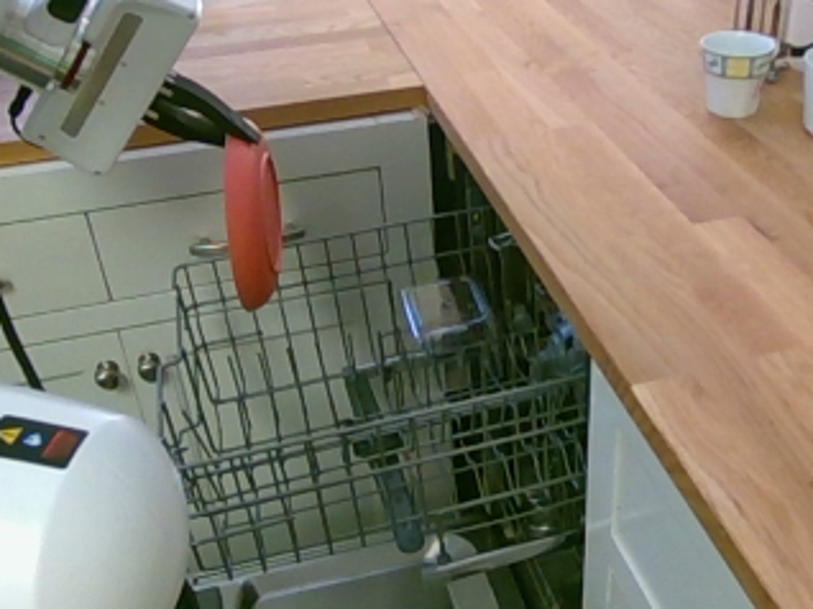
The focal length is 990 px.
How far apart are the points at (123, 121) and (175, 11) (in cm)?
12.6
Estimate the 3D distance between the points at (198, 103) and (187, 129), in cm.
3.0
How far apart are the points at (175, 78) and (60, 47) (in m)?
0.100
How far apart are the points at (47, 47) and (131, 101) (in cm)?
8.7
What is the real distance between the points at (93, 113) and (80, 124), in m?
0.017
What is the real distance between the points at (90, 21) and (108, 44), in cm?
3.2
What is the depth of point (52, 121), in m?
0.884
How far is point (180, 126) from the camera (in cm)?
91.8
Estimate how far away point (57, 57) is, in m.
0.820
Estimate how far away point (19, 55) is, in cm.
81.0
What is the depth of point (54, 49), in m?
0.816
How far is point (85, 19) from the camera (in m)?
0.813
